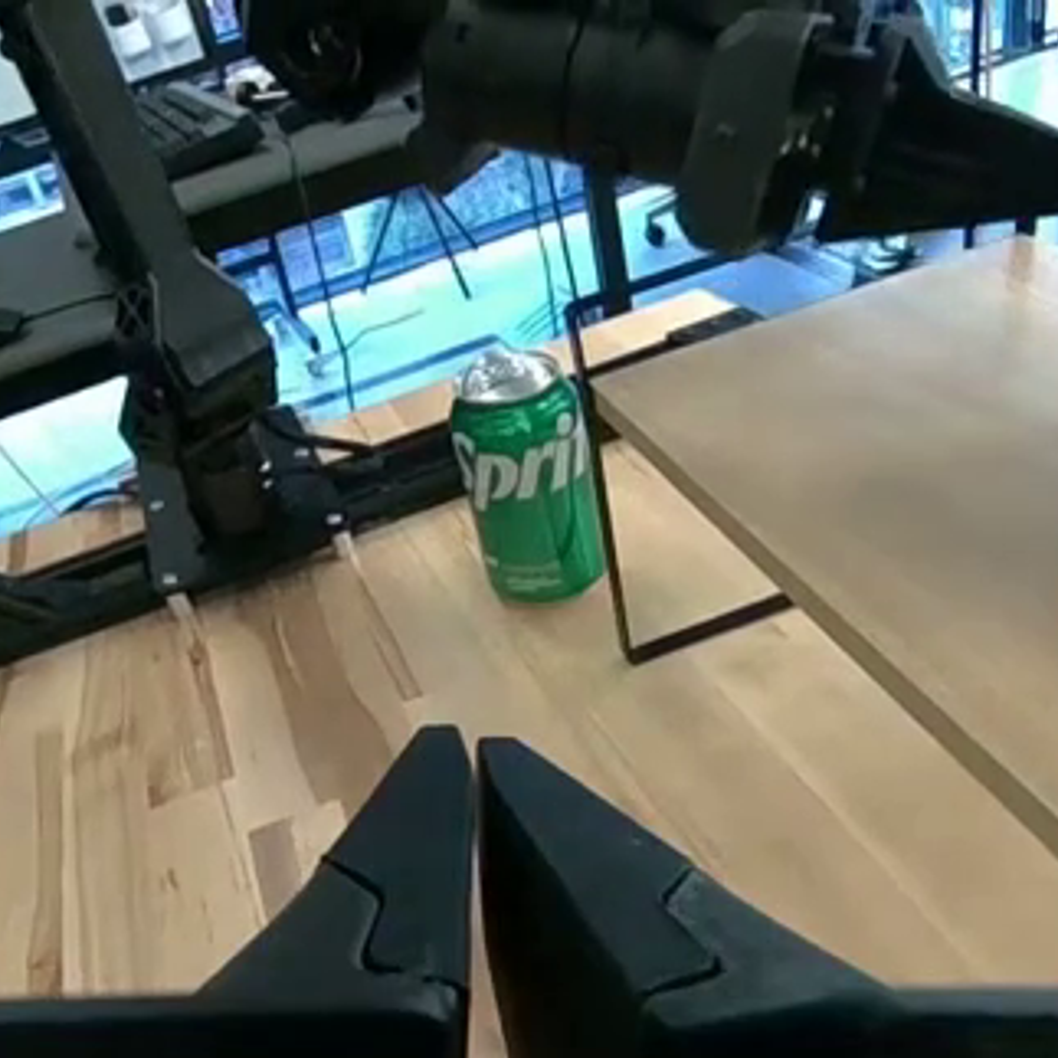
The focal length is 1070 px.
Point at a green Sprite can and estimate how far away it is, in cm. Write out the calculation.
Position in the image: (522, 447)
Endpoints: (500, 345), (555, 601)
Size in pixels = sqrt((555 - 500)**2 + (601 - 345)**2) = 262 px
Actual size ~ 13.4 cm
Distance = focal length * actual size / size in pixels = 1070 * 13.4 / 262 = 54.7 cm
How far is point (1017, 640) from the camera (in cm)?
25.6
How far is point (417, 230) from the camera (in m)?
3.417
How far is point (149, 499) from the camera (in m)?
0.726
